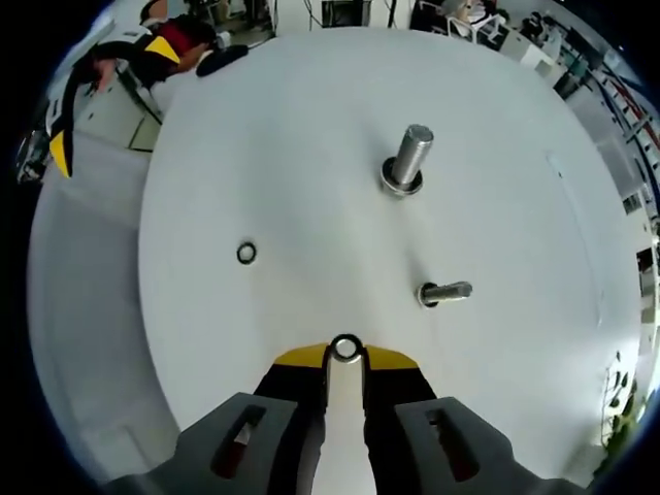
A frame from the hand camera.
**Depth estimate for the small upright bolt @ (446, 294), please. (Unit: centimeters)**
12.3 cm from the camera.

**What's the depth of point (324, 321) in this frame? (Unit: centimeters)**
Maybe 15.5 cm.

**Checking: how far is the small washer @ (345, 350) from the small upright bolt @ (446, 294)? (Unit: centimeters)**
Just about 7.0 cm.

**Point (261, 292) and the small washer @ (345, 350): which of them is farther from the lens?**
Point (261, 292) is further away.

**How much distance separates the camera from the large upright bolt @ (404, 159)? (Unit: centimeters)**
The camera is 13.8 cm from the large upright bolt @ (404, 159).

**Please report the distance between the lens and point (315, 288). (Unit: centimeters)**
Depth: 16.1 cm.

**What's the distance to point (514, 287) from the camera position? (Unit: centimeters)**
About 15.8 cm.

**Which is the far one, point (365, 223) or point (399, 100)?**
That would be point (399, 100).

